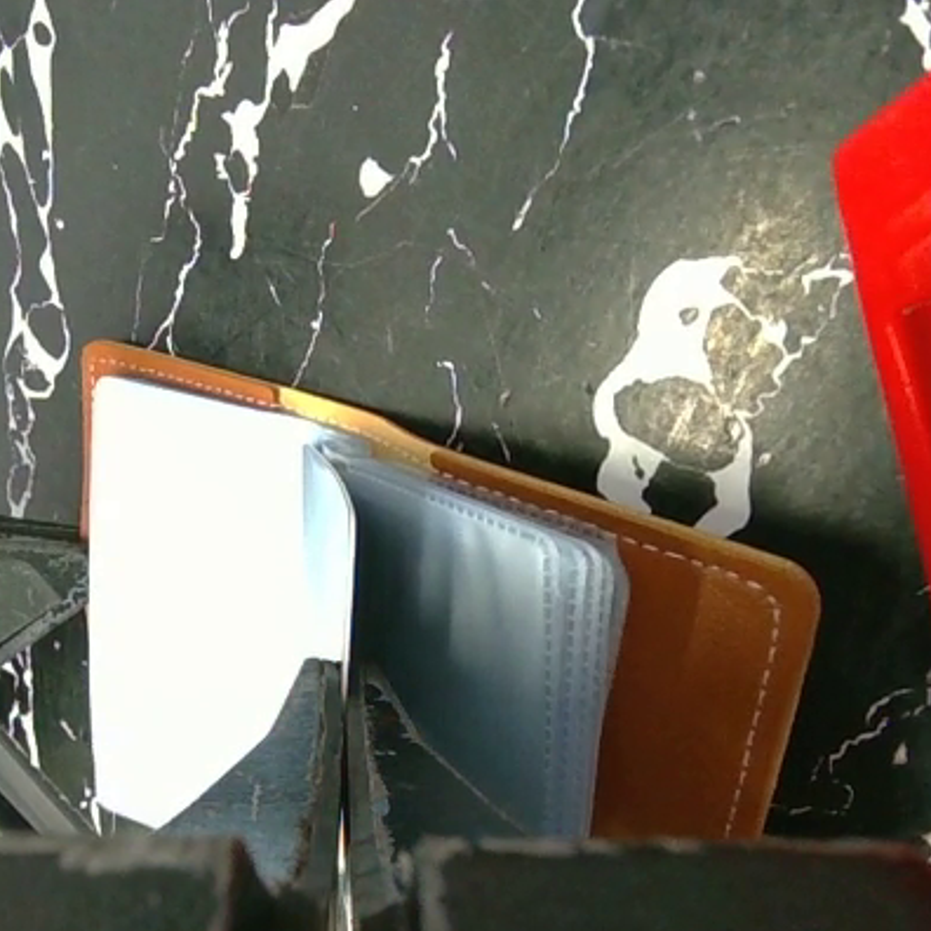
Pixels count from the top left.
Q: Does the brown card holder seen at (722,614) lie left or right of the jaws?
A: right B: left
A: A: right
